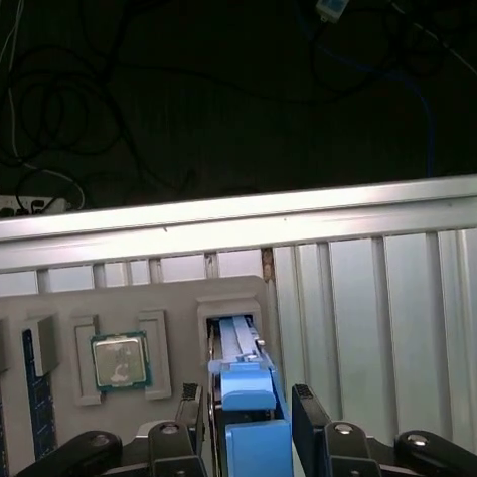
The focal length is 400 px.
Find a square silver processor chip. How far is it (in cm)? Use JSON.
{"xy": [118, 363], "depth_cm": 26.3}
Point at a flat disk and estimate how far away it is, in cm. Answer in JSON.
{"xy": [252, 447], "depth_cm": 12.1}
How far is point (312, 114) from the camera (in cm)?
110.7
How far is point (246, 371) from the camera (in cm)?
15.0
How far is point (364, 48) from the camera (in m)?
1.103
